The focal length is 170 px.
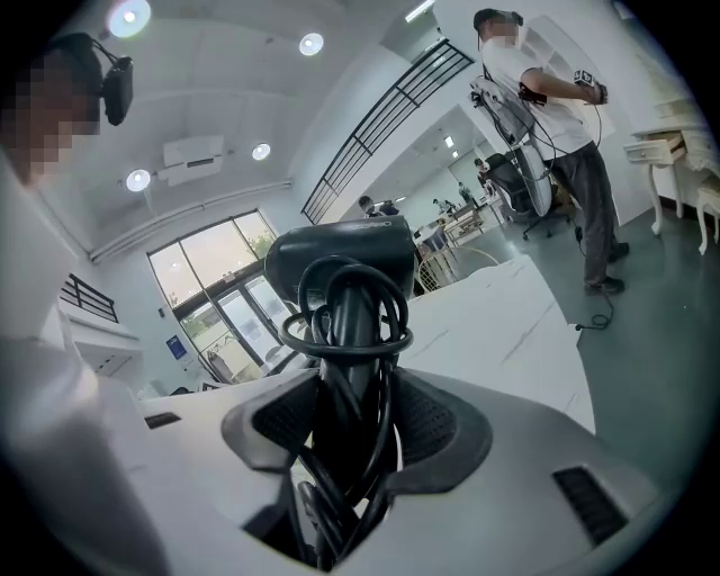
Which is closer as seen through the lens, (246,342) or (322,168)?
(246,342)

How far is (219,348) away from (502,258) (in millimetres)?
5529

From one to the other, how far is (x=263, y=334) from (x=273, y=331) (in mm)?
275

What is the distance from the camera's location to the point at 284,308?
4498 millimetres

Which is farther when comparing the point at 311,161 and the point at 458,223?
the point at 311,161

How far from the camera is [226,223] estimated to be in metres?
4.18

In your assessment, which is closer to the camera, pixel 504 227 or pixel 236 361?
pixel 504 227

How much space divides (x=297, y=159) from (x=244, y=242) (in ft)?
10.23

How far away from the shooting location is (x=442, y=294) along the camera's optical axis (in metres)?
0.57

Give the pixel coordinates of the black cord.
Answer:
[378, 339]

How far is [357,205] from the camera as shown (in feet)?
15.24

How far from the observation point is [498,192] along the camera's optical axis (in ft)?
7.13

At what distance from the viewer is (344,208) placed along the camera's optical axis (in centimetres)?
461.2

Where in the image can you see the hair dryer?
(336, 261)

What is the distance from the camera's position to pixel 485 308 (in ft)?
1.18

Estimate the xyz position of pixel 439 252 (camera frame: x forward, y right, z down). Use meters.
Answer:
(2.171, 1.141, -0.426)

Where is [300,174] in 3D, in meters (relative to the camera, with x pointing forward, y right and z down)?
(4.909, -1.802, -3.580)

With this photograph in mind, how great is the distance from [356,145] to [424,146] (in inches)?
66.61

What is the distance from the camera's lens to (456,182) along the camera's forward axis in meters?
4.91
